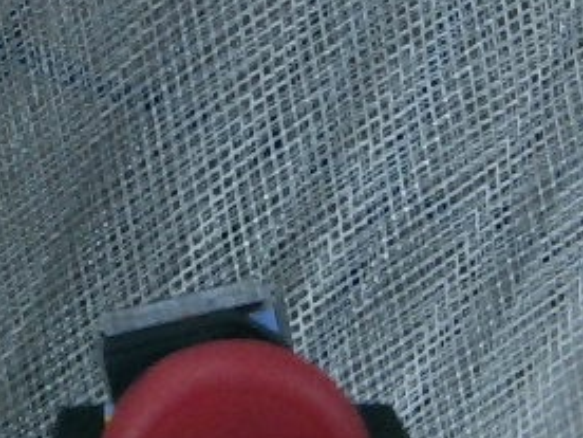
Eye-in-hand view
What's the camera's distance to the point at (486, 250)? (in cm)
37.9 cm.
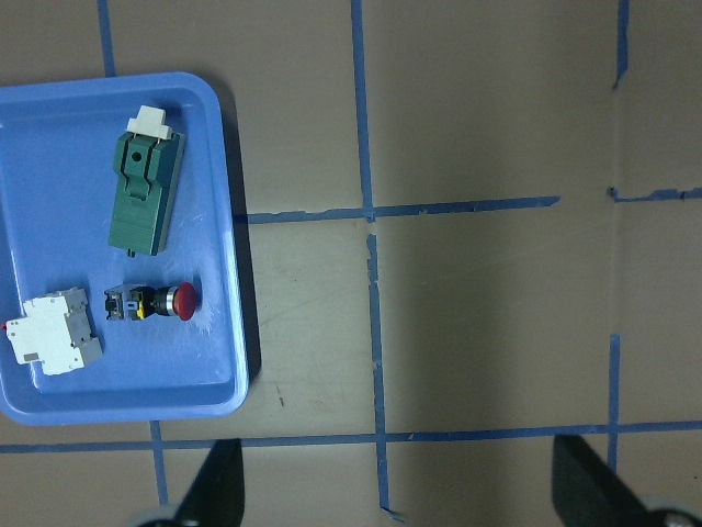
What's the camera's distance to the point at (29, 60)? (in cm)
49.0 cm.
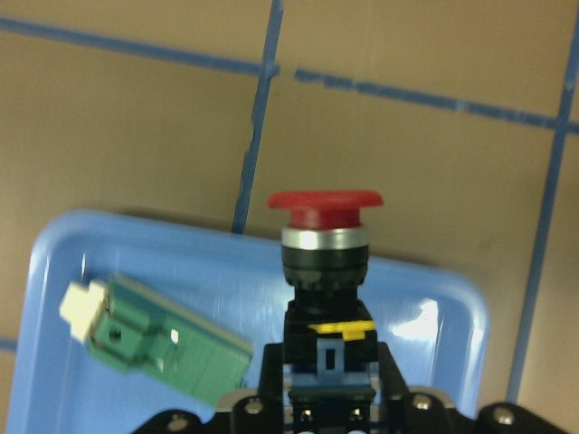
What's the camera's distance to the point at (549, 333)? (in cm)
35.3 cm.
